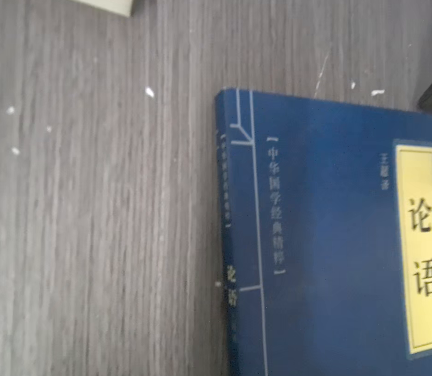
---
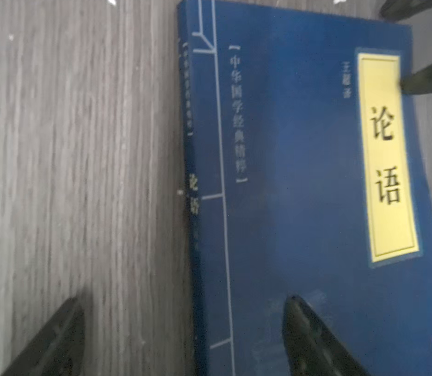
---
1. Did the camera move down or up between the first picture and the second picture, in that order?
Down
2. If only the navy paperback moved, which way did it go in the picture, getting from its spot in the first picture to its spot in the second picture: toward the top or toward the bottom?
Toward the top
